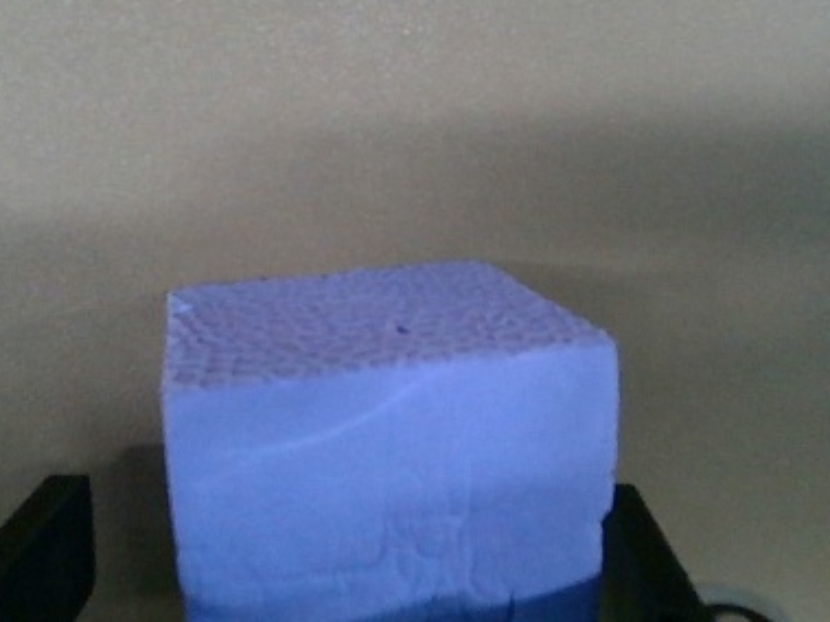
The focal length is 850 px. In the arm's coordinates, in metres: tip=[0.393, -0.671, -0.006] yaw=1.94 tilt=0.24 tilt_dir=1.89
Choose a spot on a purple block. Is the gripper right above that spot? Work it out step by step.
Purple block: at (393, 436)
Spot straight below the gripper: (343, 526)
Gap right in the image ≈ -0.002 m
Gap up in the image ≈ 0.039 m
Image right, in the arm's axes = (cos(yaw), sin(yaw)) = (cos(1.94), sin(1.94)) = (-0.361, 0.933)
Image up, in the arm's axes = (-sin(yaw), cos(yaw)) = (-0.933, -0.361)
Move = gap right × image right + gap up × image up = -0.002 × (-0.361, 0.933) + 0.039 × (-0.933, -0.361) = (-0.036, -0.016) m
Goal = tip + move = (0.393, -0.671) + (-0.036, -0.016) = (0.357, -0.687) m
Distance to move = √((-0.036)² + (-0.016)²) = 0.039 m
Lined up (within 0.02 m)? 0.039 ≥ 0.02, so no
